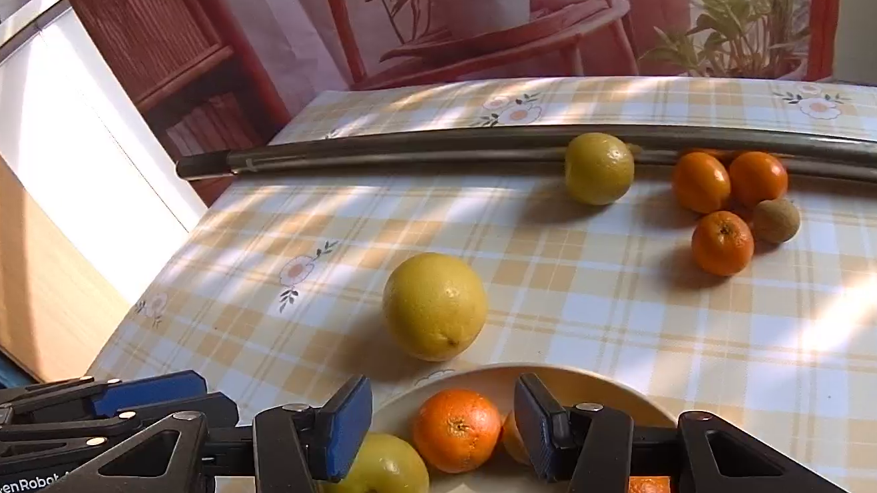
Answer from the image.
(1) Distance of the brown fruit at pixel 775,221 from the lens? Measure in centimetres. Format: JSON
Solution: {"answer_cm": 23.6}
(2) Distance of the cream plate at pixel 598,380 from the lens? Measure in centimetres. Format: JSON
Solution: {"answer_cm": 20.7}
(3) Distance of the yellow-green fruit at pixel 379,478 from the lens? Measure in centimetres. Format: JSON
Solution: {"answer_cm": 19.3}
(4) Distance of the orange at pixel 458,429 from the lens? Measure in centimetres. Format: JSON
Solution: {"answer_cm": 20.8}
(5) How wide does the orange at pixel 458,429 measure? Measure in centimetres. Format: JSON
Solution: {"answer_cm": 4.0}
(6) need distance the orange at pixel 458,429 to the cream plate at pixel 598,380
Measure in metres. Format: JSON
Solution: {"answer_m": 0.065}
